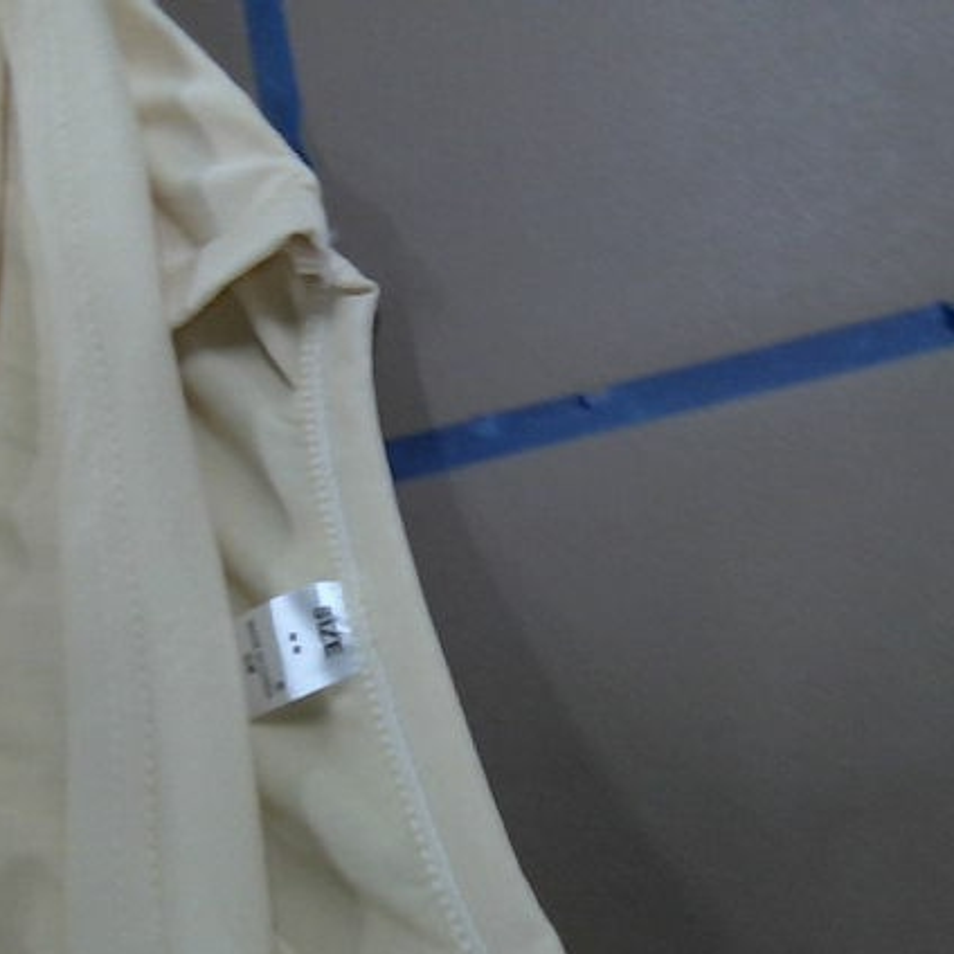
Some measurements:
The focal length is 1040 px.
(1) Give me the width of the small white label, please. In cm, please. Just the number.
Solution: 2.1
